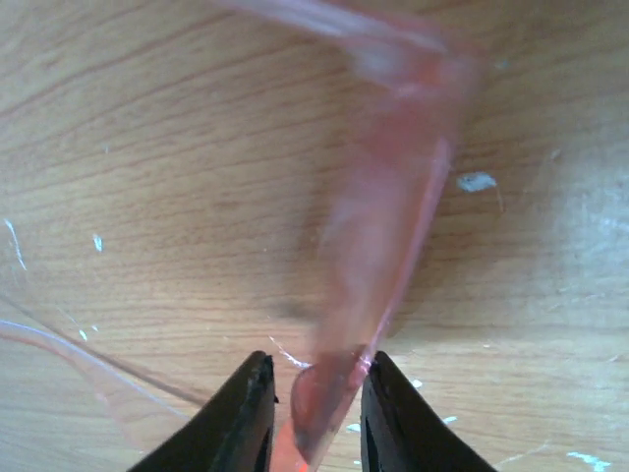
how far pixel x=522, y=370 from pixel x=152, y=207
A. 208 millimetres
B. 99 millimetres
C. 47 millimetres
B. 99 millimetres
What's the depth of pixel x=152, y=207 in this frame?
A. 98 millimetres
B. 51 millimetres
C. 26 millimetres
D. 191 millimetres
A. 98 millimetres
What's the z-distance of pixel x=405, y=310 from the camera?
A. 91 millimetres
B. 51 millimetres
A. 91 millimetres
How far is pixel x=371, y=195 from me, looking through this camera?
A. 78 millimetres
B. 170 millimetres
A. 78 millimetres
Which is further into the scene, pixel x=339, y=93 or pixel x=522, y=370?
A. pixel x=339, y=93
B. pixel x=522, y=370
B. pixel x=522, y=370
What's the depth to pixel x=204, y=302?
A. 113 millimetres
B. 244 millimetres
A. 113 millimetres
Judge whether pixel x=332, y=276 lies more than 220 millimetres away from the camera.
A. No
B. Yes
A. No
